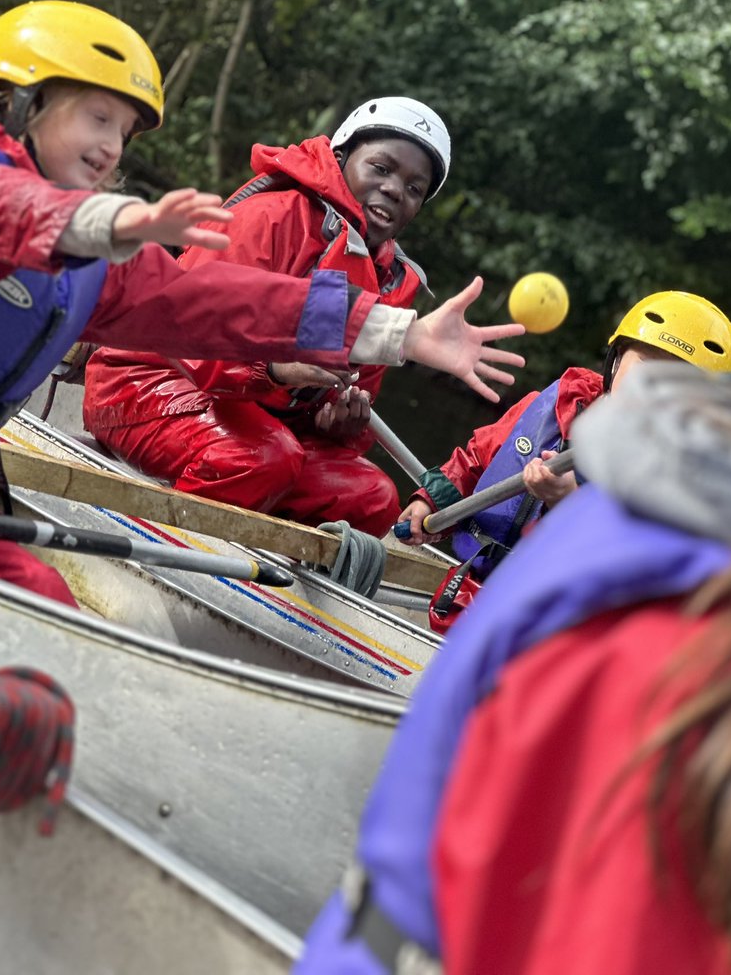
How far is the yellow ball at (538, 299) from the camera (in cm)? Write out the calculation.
Edges: (538, 272), (538, 335)
True size ~ 24.2 cm
Size in pixels = 335 - 272 = 63 px
Focal length ~ 1500 px
Depth = focal length * true size / size in pixels = 1500 * 24.2 / 63 = 576.2 cm
